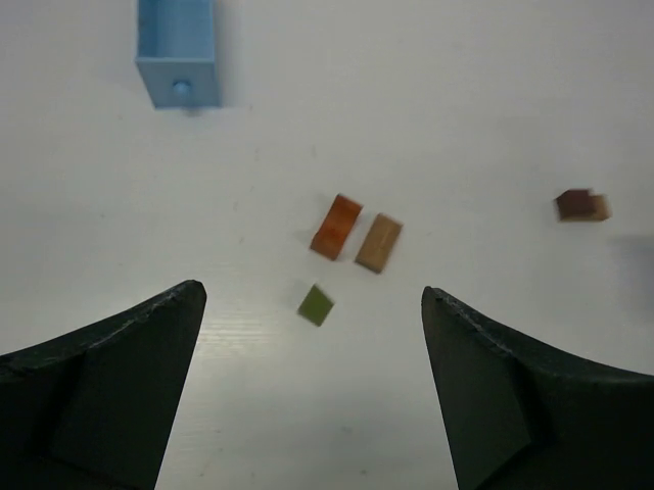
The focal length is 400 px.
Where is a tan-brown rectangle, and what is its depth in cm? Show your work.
Location: (377, 242)
Opposite edges: (366, 237), (391, 249)
Size in pixels = sqrt((391 - 366)^2 + (249 - 237)^2) = 28 px
Actual size ≈ 2.9 cm
Distance from the camera = focal length * actual size / size in pixels = 400 * 2.9 / 28 = 41.4 cm
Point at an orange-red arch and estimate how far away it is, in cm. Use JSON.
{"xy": [336, 226], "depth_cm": 42.2}
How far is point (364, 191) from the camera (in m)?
0.454
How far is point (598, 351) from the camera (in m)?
0.440
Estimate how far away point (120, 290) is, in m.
0.383
